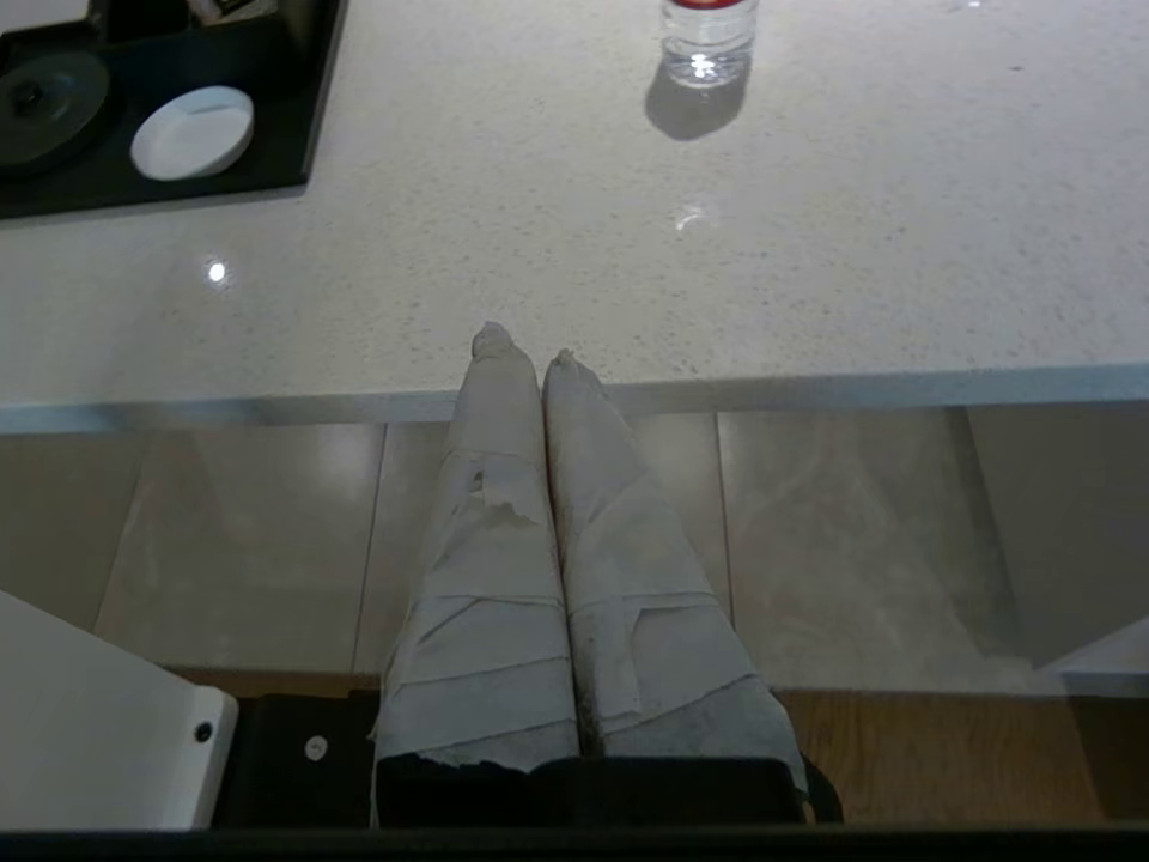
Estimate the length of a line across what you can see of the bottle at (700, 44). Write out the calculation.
Actual size ≈ 6.0 cm
Edge pixels: (662, 44), (752, 44)
Size in pixels = 752 − 662 = 90 px
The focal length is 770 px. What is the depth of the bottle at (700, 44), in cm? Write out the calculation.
Distance = focal length × actual size ÷ size in pixels = 770 × 6.0 ÷ 90 = 51.3 cm
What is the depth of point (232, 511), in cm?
149.8
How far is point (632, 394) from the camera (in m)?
0.448
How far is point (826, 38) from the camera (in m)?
0.540
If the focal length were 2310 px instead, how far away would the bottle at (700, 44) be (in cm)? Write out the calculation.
Distance = focal length × actual size ÷ size in pixels = 2310 × 6.0 ÷ 90 = 154.0 cm
